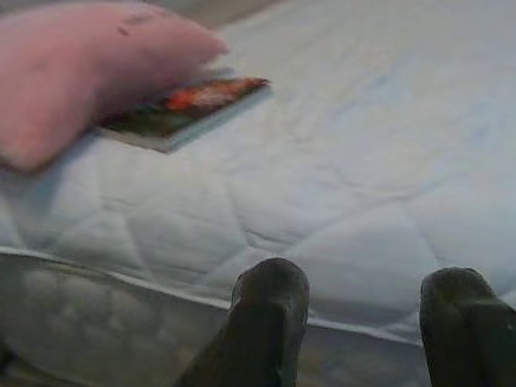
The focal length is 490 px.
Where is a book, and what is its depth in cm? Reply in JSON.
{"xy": [174, 118], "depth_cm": 63.9}
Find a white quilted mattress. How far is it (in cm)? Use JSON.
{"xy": [421, 140], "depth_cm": 51.3}
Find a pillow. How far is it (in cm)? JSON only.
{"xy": [34, 75], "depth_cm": 57.8}
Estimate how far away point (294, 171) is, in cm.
51.0
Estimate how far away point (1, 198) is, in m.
0.603
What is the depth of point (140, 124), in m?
0.634
